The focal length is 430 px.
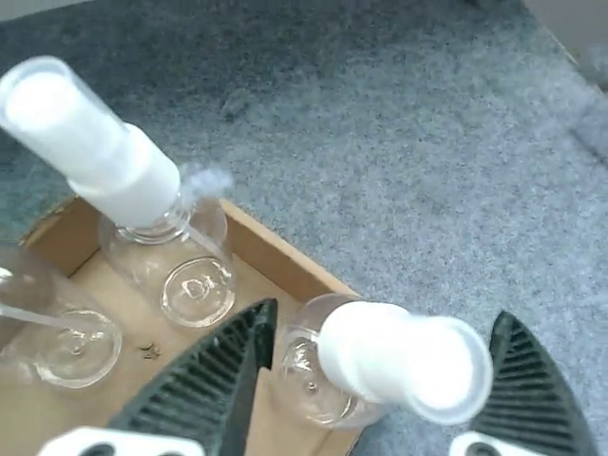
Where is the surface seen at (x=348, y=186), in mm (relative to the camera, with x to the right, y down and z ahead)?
(20, -26, 261)

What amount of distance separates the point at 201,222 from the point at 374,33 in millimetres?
242

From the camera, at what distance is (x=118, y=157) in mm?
99

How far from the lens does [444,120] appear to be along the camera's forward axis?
291mm

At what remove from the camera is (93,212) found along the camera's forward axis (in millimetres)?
207

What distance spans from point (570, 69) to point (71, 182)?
1.157 ft

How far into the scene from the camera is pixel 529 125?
29.7cm

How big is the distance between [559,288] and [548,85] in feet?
0.515

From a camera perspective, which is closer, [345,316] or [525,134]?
[345,316]

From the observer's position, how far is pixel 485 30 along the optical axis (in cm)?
33.1

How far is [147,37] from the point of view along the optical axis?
29.1cm

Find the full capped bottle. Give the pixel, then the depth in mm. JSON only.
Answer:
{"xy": [153, 218], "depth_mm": 115}

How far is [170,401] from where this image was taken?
0.085m

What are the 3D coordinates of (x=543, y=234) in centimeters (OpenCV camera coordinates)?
(13.9, 0.3, 26.2)

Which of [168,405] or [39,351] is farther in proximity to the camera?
[39,351]

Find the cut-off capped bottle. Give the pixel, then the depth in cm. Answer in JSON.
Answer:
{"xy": [57, 336], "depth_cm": 20.5}

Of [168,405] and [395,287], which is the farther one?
[395,287]

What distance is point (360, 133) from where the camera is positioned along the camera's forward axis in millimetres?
279

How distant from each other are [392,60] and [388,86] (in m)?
0.025
